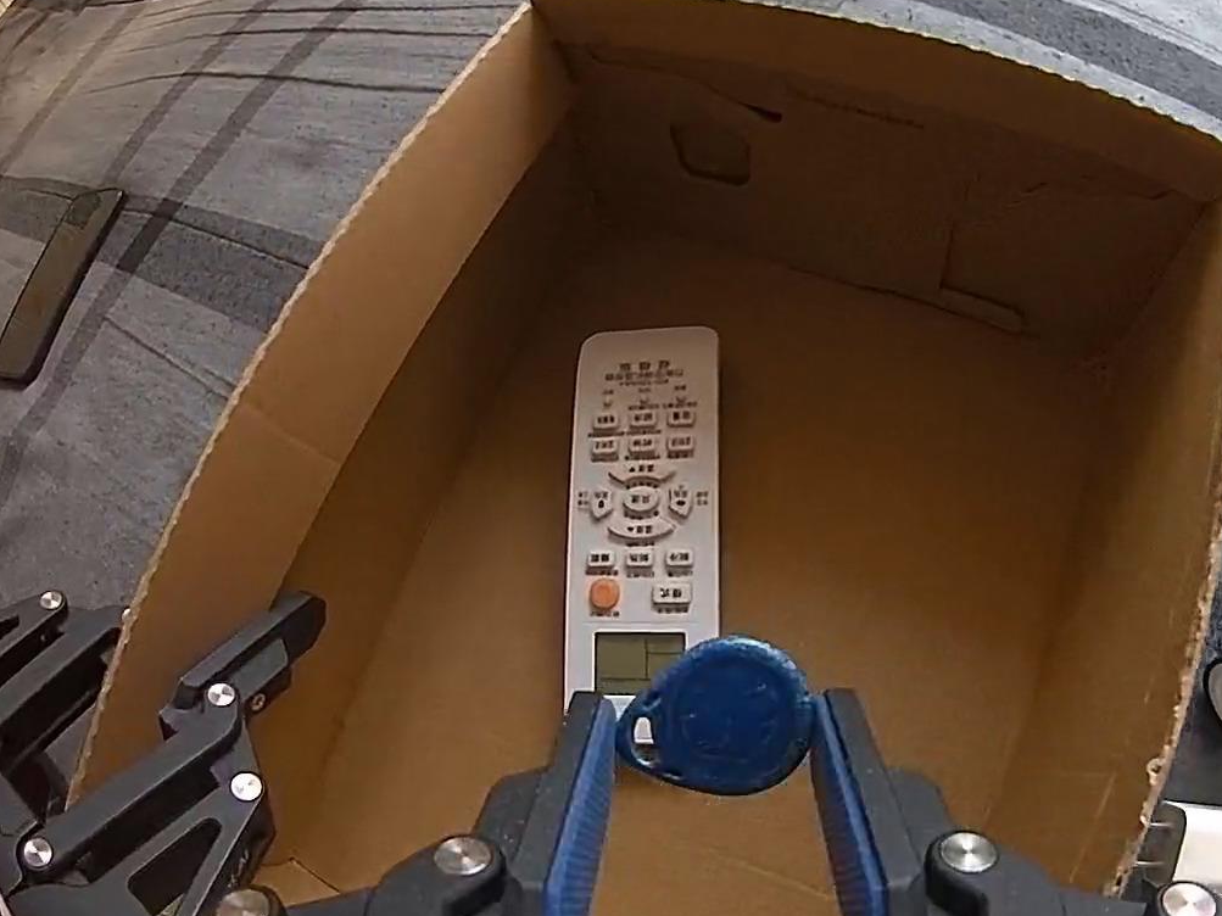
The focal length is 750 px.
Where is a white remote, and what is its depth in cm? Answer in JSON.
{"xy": [643, 557], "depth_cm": 22.3}
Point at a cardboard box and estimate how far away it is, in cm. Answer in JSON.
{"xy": [969, 277], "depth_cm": 23.9}
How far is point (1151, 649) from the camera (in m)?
0.134
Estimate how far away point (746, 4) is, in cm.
17.3
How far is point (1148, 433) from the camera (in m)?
0.181
